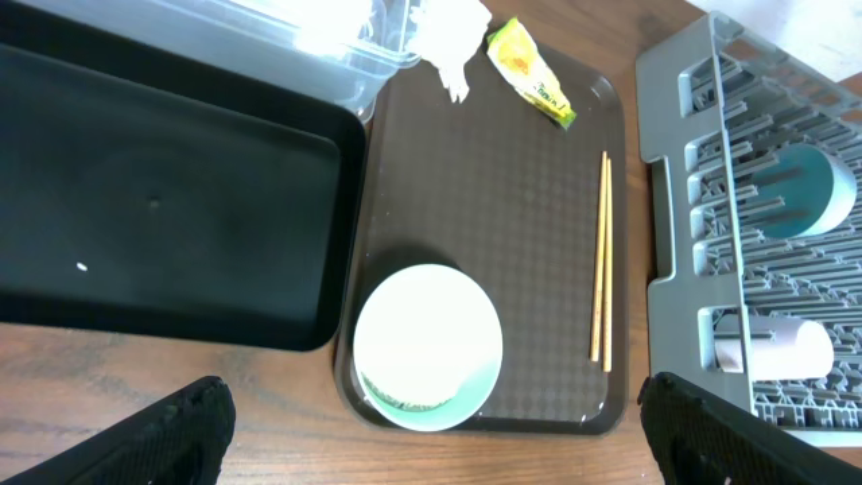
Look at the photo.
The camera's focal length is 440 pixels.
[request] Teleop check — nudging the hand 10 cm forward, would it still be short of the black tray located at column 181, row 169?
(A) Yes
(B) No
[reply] (A)
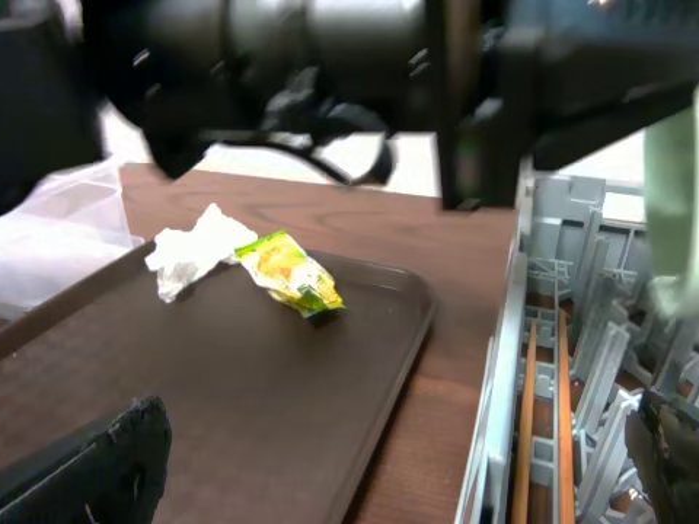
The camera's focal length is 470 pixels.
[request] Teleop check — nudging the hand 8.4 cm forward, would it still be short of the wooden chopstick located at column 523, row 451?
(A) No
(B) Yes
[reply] (B)
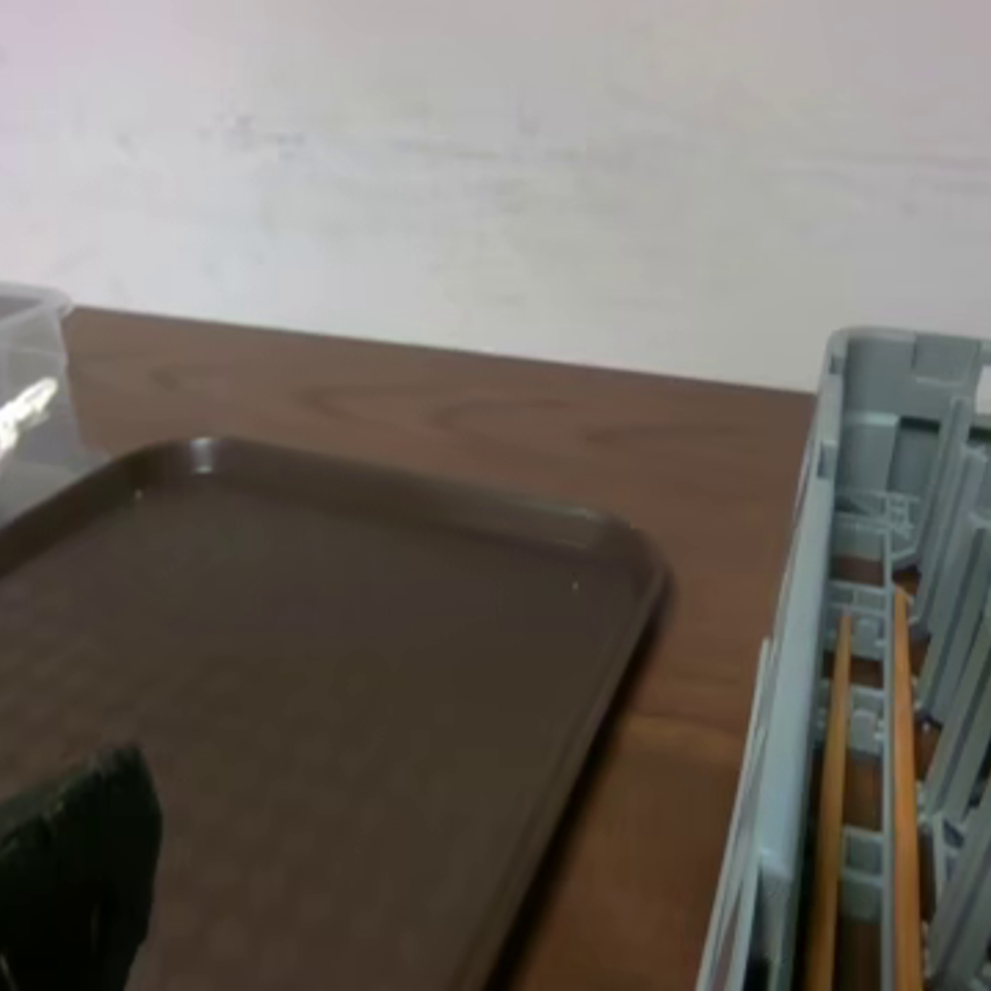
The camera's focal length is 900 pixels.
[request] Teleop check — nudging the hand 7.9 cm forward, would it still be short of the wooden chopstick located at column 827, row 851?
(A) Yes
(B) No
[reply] (A)
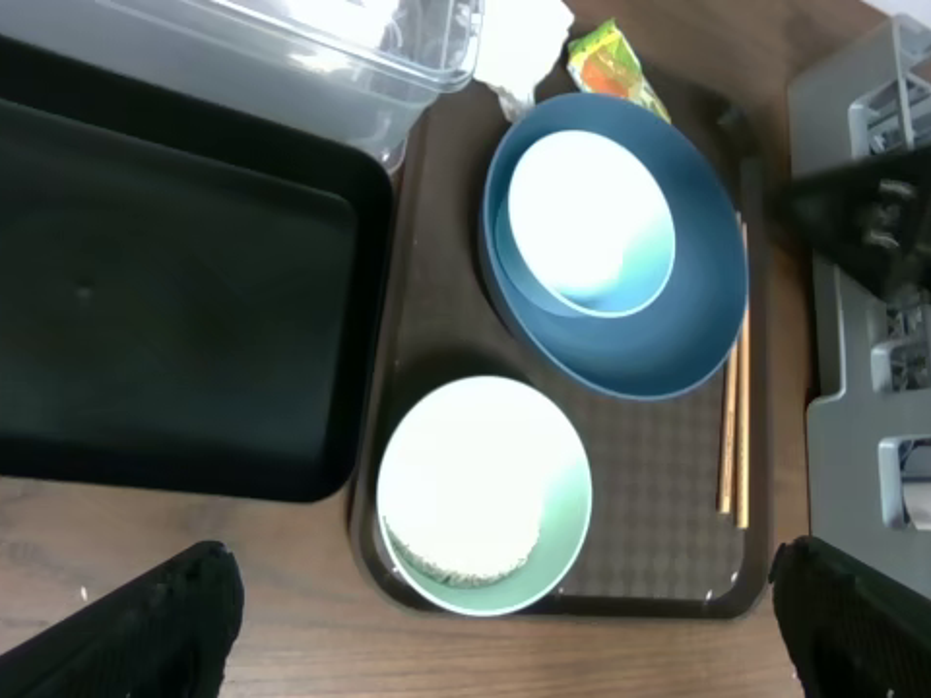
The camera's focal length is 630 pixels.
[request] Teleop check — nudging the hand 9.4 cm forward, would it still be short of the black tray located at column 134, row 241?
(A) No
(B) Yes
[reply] (B)
